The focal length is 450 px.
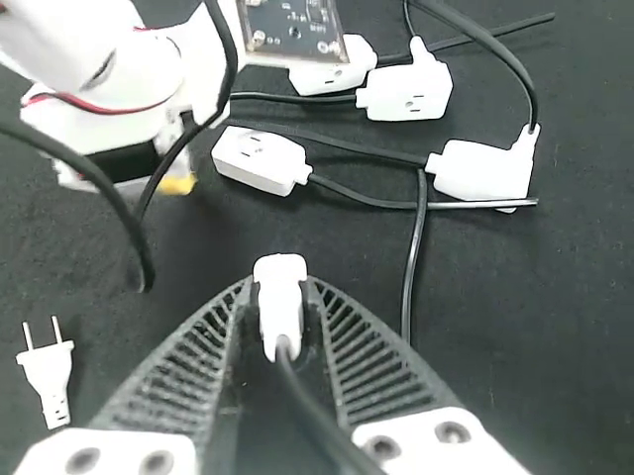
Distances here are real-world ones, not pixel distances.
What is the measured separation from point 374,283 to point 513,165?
0.10m

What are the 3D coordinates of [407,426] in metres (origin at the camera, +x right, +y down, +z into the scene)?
(0.017, 0.034, 0.078)

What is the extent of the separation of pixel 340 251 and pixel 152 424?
0.18m

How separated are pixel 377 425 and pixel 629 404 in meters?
0.21

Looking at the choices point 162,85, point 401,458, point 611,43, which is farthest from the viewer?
point 611,43

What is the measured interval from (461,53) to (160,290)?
0.822 ft

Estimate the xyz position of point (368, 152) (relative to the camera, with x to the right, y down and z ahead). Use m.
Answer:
(0.035, -0.048, 0.277)

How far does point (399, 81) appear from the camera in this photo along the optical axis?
0.900 ft

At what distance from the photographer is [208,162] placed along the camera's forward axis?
27.7 centimetres

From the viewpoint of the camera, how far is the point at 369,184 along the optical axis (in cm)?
27.1

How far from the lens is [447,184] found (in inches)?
10.26

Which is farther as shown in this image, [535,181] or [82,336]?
[535,181]

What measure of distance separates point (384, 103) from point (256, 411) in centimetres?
19.2

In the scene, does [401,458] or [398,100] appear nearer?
[401,458]

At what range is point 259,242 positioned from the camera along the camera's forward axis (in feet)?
0.84

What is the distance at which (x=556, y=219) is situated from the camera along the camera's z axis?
0.858ft

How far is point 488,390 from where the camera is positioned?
0.735 feet

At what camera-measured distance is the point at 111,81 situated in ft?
0.55

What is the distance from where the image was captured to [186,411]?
0.275ft

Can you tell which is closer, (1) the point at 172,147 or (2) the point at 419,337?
(1) the point at 172,147

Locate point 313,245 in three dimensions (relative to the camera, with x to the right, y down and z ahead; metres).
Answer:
(0.001, 0.009, 0.255)

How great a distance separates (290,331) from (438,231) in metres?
0.16

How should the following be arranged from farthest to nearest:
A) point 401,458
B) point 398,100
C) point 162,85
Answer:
point 398,100 > point 162,85 > point 401,458
